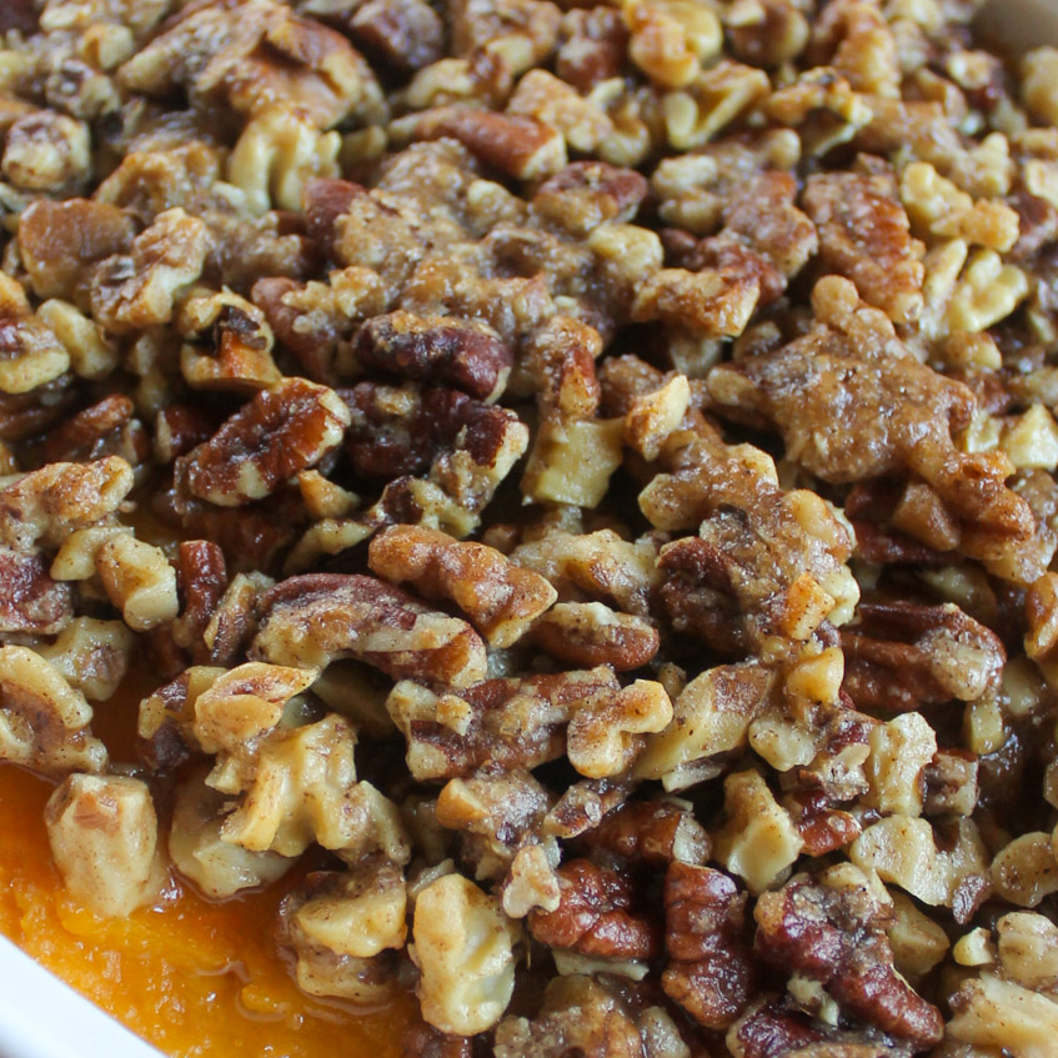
How much length does the pecan topping at (365, 630) have (inches)? A rough figure will do.
Answer:
1 in
